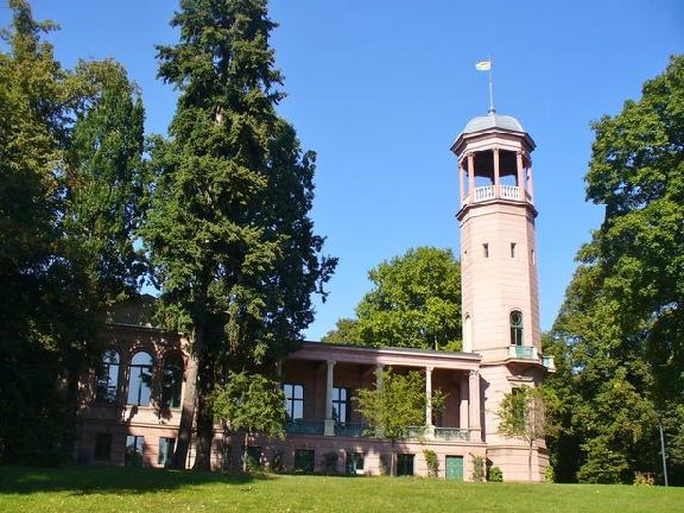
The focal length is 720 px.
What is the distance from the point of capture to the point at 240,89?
29.9 metres

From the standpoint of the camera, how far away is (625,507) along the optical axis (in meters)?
18.7

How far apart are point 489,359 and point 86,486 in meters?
25.9

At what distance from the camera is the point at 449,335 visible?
52624mm

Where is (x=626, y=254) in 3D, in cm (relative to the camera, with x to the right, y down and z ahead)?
(1058, -7, 2671)

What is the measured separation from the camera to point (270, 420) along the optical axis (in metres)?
28.9

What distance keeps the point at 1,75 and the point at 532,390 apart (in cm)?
2790

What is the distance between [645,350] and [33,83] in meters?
29.6

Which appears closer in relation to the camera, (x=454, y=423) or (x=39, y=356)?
(x=39, y=356)

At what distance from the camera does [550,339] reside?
49876mm

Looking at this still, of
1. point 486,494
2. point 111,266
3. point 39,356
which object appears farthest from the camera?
point 111,266

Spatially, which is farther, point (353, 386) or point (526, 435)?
point (353, 386)

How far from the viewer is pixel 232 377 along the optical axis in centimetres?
2963

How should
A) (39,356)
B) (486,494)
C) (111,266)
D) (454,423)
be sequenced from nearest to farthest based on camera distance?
1. (486,494)
2. (39,356)
3. (111,266)
4. (454,423)

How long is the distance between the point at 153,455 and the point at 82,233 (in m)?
11.4

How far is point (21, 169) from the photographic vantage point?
83.2 ft

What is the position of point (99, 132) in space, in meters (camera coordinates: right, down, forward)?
(-11.44, -5.85, 33.70)

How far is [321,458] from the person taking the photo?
36603 mm

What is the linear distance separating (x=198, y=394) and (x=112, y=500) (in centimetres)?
1606

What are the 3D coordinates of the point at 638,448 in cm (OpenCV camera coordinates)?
(1821, 1179, 4410)

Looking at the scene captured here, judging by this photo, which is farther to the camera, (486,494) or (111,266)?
(111,266)

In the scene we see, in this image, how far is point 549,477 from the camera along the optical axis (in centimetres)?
3963

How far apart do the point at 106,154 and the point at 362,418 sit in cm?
1971
